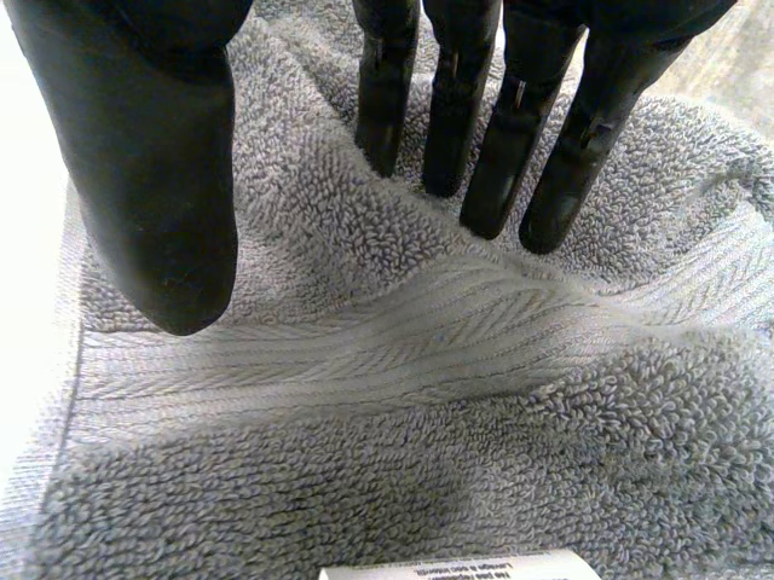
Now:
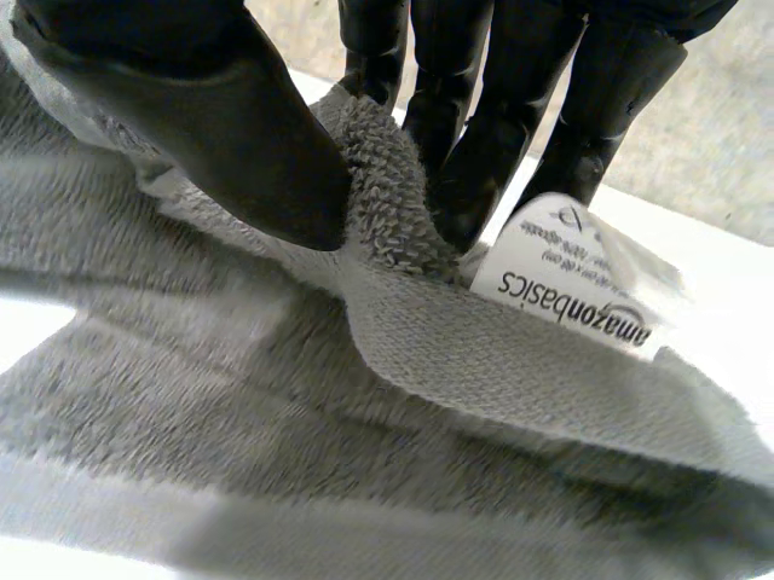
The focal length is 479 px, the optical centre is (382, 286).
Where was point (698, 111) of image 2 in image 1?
out of view
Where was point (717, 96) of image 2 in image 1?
out of view
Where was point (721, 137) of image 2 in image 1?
out of view
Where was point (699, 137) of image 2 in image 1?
out of view
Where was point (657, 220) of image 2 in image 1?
out of view
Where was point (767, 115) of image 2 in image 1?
out of view
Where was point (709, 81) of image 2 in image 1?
out of view
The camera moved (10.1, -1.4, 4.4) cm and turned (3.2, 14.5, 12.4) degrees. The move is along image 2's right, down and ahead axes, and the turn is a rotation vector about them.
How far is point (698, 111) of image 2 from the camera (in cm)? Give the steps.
Match in image 1: out of view, so can't triangulate
Depth: about 53.4 cm
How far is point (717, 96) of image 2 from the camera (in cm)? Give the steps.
Match in image 1: out of view, so can't triangulate
Depth: about 52.1 cm
